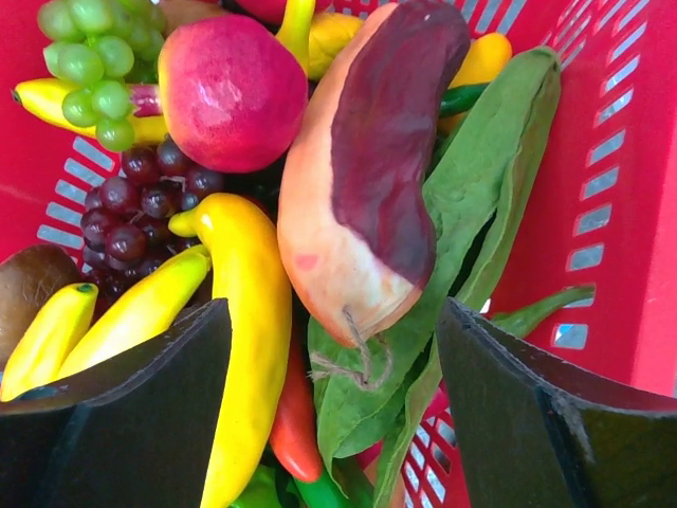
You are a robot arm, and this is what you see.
I want to know how far the yellow banana near (144, 308) is from the camera. No need to be exact. 21 centimetres.
How far is it from the green leaf near (485, 212) over to pixel (438, 148)? No need to be exact. 5 centimetres.
Let me know the depth of the brown-purple vegetable near (368, 180). No need to be exact. 20 centimetres.
Which of pixel (504, 464) and the red fruit near (232, 89) is the camera farther from? The red fruit near (232, 89).
